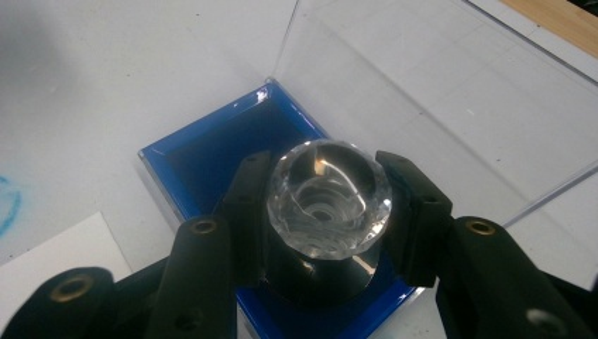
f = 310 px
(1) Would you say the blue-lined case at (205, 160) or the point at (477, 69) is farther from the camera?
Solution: the point at (477, 69)
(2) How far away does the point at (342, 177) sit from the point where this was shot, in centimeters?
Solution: 8.8 centimeters
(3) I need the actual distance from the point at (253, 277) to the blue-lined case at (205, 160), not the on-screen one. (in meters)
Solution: 0.092 meters
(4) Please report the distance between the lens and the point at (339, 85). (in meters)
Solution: 0.206 meters
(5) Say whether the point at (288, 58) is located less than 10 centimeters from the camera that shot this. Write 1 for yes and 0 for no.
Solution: 0
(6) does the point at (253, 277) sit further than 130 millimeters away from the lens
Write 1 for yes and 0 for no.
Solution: 0
